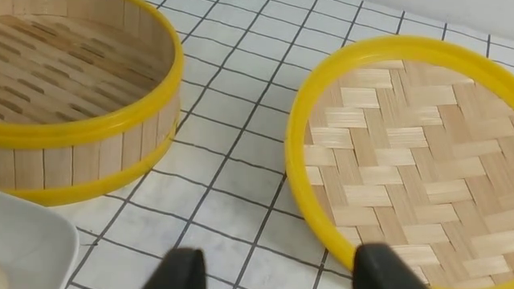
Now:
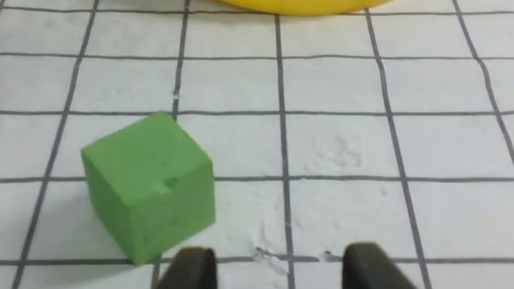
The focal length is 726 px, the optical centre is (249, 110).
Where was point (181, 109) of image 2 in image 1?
out of view
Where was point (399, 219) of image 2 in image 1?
out of view
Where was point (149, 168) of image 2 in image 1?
out of view
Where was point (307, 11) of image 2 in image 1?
out of view
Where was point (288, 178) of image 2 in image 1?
out of view
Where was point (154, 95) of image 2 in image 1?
out of view
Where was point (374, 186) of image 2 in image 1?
out of view
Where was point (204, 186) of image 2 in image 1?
out of view
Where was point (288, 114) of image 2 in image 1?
out of view
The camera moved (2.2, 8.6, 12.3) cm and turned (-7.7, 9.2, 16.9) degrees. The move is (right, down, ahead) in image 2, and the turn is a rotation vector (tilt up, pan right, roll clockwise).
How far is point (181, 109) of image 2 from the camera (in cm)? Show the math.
Match in image 1: out of view, so can't triangulate
Estimated depth ≈ 32.6 cm
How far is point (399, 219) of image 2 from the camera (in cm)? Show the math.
Match in image 1: out of view, so can't triangulate
Estimated depth ≈ 27.9 cm
